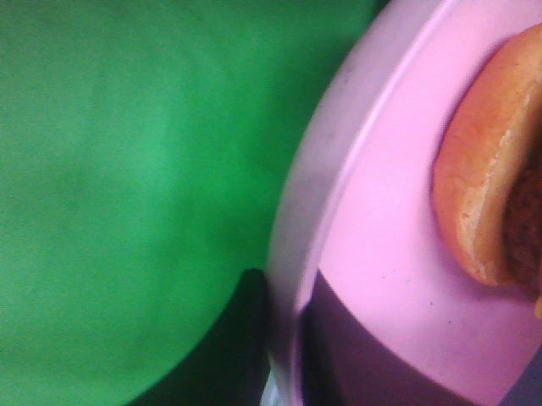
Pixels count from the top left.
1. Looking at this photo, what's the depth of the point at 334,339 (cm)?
Around 8.2 centimeters.
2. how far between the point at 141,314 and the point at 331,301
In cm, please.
Roughly 13.8 centimeters.
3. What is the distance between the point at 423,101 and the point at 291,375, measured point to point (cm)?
Just about 8.7 centimeters.
